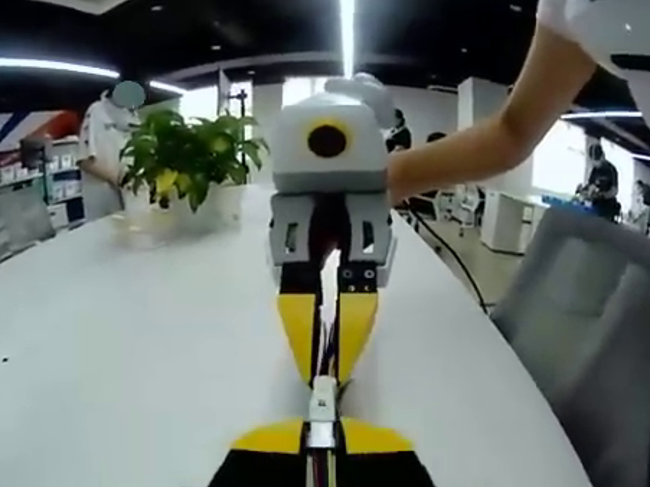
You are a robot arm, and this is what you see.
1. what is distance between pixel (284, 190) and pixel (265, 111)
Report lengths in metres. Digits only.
5.942
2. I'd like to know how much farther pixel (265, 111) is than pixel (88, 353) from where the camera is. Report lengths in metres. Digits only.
5.223
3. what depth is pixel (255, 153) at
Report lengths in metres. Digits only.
0.742
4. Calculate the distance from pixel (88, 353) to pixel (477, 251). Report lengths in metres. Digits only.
3.741
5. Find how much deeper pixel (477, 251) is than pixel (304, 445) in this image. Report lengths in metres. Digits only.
3.255
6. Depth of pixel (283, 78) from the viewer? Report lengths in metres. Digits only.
5.327
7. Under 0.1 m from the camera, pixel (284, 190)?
no
